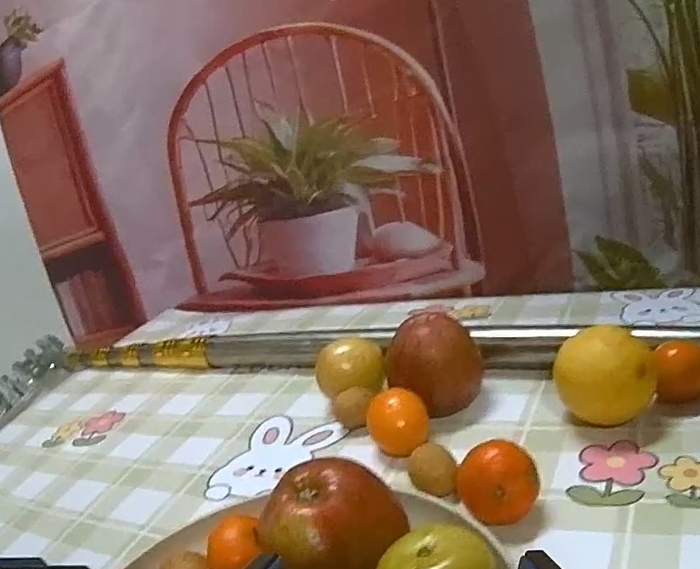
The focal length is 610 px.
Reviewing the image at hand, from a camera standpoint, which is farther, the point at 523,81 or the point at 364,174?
the point at 364,174

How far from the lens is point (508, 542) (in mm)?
259

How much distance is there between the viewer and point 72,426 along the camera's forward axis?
0.519 metres

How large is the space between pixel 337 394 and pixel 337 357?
2.4 centimetres

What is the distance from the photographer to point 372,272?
0.829 metres

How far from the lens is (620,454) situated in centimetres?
29.5

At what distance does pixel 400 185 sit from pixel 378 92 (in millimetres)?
121

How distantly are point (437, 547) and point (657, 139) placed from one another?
0.602 m

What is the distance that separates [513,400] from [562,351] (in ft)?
0.207

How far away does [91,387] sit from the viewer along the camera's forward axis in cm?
60.2

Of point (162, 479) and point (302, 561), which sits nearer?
point (302, 561)

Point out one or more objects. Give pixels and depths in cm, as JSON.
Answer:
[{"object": "yellow fruit", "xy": [350, 365], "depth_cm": 40.7}, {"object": "lemon", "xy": [604, 374], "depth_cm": 30.4}, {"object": "red apple", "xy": [337, 519], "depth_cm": 22.4}]

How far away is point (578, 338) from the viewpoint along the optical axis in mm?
325

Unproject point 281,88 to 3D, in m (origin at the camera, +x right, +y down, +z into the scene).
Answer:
(-0.090, -0.256, 0.778)

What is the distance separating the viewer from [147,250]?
0.939 m

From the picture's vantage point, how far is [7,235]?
1330 millimetres

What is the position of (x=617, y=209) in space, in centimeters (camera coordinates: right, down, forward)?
(30.9, -9.8, 68.8)
